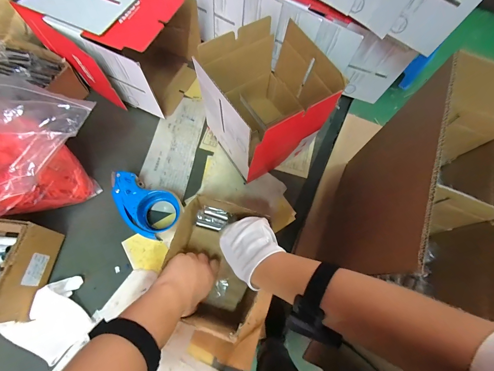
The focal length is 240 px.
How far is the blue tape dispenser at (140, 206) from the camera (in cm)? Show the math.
Endpoints: (111, 185), (178, 219)
True size ≈ 14.6 cm
Size in pixels = √((178 − 111)² + (219 − 185)²) = 75 px
Depth = focal length × true size ÷ size in pixels = 240 × 14.6 ÷ 75 = 46.7 cm
